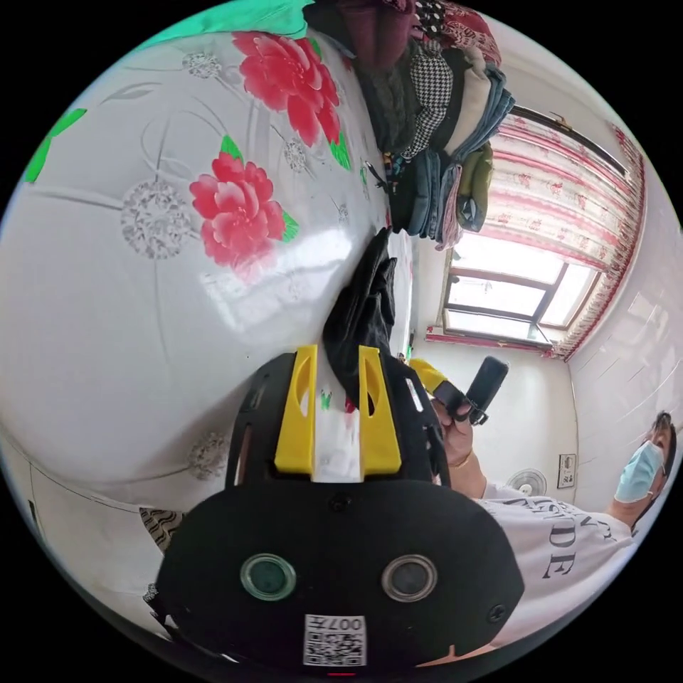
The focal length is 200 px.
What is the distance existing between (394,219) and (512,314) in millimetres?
2503

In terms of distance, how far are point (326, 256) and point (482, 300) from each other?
2671mm

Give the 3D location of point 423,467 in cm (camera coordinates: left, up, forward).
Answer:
(-2.8, -4.2, 5.9)

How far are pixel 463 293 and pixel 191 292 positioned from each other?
2.69 meters

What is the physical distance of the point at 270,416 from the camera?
7.6 cm

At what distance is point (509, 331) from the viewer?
79.88 inches

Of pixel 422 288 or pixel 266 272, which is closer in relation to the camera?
pixel 266 272

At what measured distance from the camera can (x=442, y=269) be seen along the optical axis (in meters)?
1.77

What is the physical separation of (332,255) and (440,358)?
248.8cm

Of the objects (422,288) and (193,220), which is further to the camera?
(422,288)

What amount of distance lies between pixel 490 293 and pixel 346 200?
257.7 centimetres

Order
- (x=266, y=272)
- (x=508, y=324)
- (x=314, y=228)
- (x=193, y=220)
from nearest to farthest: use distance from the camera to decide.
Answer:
(x=193, y=220)
(x=266, y=272)
(x=314, y=228)
(x=508, y=324)

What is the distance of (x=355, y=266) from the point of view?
26.5 cm

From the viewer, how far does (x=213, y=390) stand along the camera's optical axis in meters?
0.08

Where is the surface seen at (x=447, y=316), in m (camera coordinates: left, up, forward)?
(-1.248, 0.355, 2.194)

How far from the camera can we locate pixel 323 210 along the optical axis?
0.550 ft

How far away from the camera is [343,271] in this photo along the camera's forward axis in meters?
0.23

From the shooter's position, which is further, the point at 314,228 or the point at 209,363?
the point at 314,228

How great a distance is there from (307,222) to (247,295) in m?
0.09

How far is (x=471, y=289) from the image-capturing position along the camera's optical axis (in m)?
2.08

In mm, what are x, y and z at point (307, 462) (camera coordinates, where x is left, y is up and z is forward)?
(12, -39, 61)

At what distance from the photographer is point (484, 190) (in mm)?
367

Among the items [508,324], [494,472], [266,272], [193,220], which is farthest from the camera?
[508,324]
